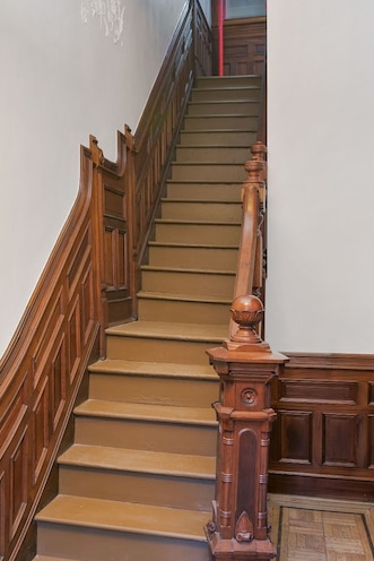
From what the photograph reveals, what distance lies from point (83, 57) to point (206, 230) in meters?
1.90

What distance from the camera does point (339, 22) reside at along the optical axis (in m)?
4.50

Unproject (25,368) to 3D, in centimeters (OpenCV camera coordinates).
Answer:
(-71, 38, 285)

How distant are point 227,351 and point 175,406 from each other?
111 centimetres

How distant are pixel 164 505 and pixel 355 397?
1.76 m

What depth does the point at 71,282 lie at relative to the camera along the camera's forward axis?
3.48m

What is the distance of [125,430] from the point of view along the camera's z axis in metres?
3.43

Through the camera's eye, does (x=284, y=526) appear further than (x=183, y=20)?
No

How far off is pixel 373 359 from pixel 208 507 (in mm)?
1792

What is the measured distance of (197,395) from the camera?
143 inches

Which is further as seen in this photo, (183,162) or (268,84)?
(183,162)

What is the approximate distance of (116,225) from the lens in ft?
14.0

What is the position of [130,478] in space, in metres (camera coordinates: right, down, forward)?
(-0.27, 0.95, 3.17)

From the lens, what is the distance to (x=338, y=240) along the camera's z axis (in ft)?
14.8

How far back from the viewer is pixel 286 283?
4.57m

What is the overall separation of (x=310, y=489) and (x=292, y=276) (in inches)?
54.4

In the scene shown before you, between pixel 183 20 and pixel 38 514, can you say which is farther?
pixel 183 20

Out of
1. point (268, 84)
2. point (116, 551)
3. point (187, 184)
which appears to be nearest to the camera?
point (116, 551)

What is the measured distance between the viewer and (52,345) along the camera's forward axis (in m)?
3.17

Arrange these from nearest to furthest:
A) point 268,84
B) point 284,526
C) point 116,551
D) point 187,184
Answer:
point 116,551
point 284,526
point 268,84
point 187,184

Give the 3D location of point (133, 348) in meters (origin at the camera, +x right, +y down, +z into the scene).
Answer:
(-0.32, 0.41, 3.98)

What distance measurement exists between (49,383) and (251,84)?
16.0 feet

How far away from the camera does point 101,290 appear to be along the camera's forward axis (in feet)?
12.8
